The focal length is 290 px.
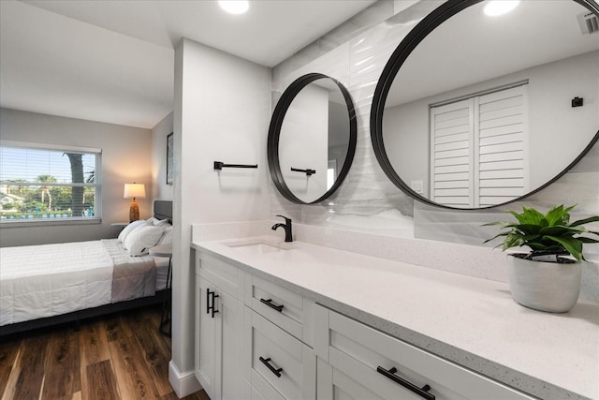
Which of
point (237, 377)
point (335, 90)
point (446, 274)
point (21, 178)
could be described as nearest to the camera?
point (446, 274)

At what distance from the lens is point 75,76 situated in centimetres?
290

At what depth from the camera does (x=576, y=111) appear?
0.90 meters

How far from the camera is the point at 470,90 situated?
1134 mm

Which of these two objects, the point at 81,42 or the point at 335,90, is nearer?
the point at 335,90

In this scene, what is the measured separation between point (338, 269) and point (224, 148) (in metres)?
1.19

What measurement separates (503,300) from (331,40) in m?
1.58

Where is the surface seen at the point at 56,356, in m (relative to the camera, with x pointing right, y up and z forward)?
(-1.83, -1.18, 2.16)

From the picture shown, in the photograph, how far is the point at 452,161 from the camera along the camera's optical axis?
3.89 ft

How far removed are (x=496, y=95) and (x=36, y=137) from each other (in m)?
5.66

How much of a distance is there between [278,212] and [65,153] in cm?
445

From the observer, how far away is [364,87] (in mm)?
1529

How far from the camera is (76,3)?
4.95ft

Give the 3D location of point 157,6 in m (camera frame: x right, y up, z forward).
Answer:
(-0.75, 1.03, 1.52)

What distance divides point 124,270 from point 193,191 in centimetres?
147

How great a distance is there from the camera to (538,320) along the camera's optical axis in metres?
0.72

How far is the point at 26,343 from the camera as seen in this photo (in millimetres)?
2348

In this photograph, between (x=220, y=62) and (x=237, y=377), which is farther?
(x=220, y=62)

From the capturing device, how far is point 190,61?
1814mm

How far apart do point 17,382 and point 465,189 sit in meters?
2.86

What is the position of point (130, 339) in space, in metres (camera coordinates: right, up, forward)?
(-1.43, -1.18, 2.42)

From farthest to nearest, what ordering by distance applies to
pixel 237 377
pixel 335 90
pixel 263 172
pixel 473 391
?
pixel 263 172 > pixel 335 90 > pixel 237 377 > pixel 473 391

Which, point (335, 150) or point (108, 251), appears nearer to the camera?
point (335, 150)
